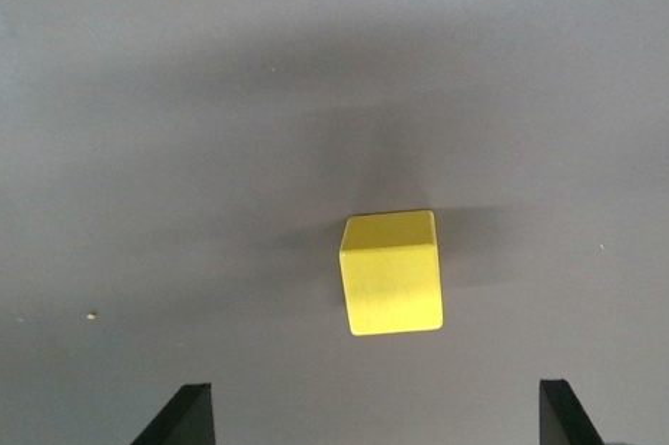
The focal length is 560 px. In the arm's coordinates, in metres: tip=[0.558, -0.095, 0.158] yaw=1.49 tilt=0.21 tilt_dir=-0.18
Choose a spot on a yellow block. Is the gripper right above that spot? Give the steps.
Yellow block: at (388, 251)
Spot straight below the gripper: (396, 201)
Offset right in the image ≈ -0.002 m
Offset up in the image ≈ -0.009 m
Image right, in the arm's axes = (cos(yaw), sin(yaw)) = (cos(1.49), sin(1.49)) = (0.081, 0.997)
Image up, in the arm's axes = (-sin(yaw), cos(yaw)) = (-0.997, 0.081)
Move = offset right × image right + offset up × image up = -0.002 × (0.081, 0.997) + (-0.009) × (-0.997, 0.081) = (0.009, -0.003) m
Target = tip + move = (0.558, -0.095) + (0.009, -0.003) = (0.567, -0.098) m
Distance to move = √(0.009² + (-0.003)²) = 0.009 m
Lined up (within 0.02 m)? 0.009 < 0.02, so yes
